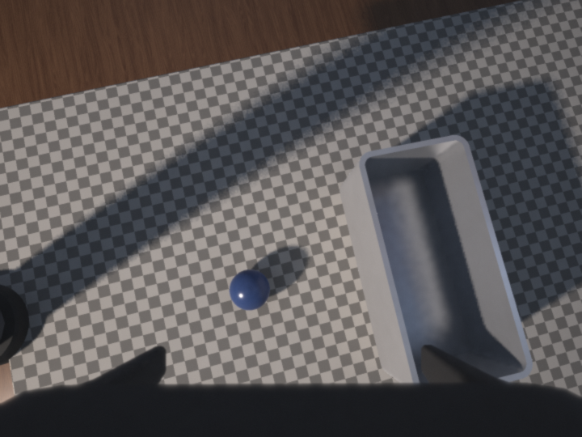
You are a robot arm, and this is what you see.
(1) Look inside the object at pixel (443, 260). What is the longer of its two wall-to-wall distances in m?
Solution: 0.215 meters
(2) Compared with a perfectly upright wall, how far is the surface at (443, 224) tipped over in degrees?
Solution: 0 degrees
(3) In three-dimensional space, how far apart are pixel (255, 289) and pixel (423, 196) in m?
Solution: 0.227 meters
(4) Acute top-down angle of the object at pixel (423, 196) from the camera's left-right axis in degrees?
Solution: 78 degrees
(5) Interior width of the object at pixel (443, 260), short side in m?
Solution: 0.098 meters
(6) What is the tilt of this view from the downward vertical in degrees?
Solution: 10 degrees
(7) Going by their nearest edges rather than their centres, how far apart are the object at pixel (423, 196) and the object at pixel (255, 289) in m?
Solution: 0.103 meters
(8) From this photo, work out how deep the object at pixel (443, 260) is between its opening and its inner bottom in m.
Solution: 0.102 meters
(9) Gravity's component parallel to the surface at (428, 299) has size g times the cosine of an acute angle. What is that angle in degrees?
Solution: 90 degrees
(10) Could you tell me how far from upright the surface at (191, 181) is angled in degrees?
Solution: 90 degrees
